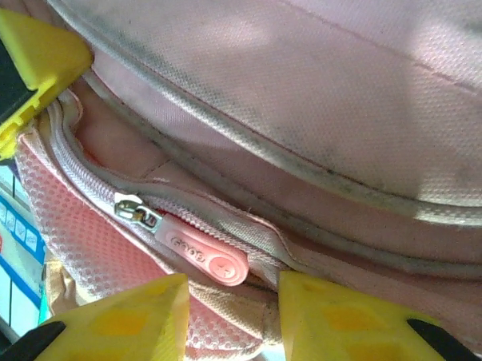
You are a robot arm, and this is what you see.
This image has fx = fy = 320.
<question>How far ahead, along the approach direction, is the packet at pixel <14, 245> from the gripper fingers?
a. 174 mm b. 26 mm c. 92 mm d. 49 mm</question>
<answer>a. 174 mm</answer>
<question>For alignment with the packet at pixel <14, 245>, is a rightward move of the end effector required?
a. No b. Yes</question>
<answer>a. No</answer>
